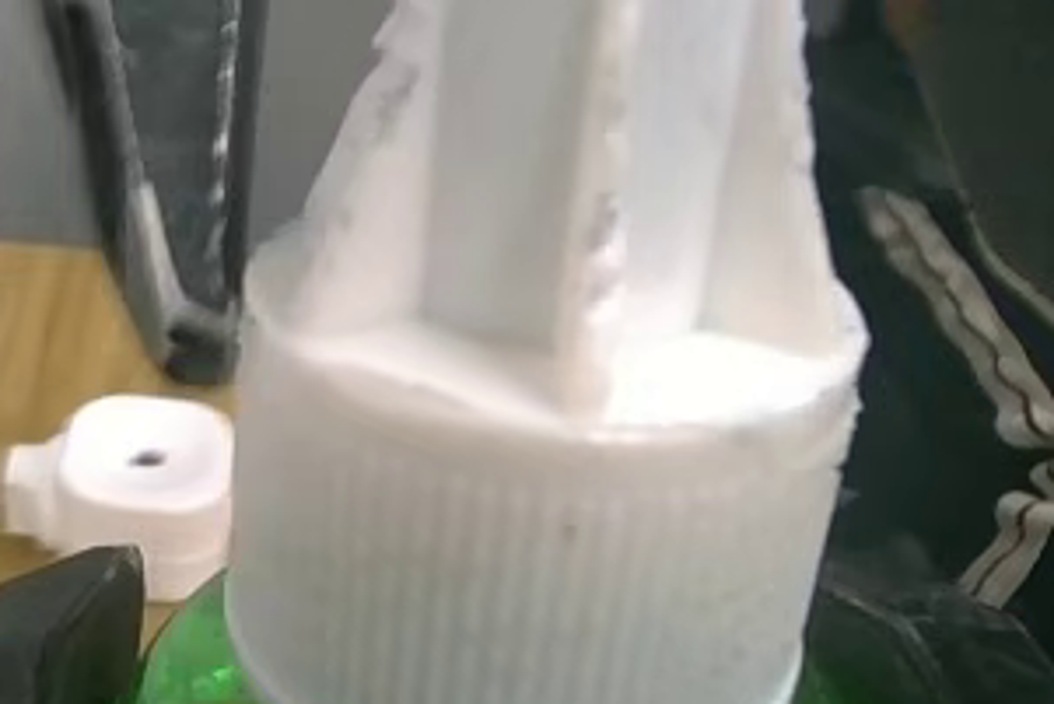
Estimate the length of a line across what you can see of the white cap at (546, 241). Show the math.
Real size ≈ 2.2 cm
Endpoints: (303, 223), (826, 262)
Apparent size = √((826 − 303)² + (262 − 223)²) = 524 px
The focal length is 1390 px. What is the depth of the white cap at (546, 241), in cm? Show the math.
Depth = focal length × real size ÷ apparent size = 1390 × 2.2 ÷ 524 = 5.8 cm
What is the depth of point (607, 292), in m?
0.055
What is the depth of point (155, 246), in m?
0.067
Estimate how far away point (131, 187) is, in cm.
6.7
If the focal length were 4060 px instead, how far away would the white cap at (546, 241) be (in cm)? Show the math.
Depth = focal length × real size ÷ apparent size = 4060 × 2.2 ÷ 524 = 17.0 cm
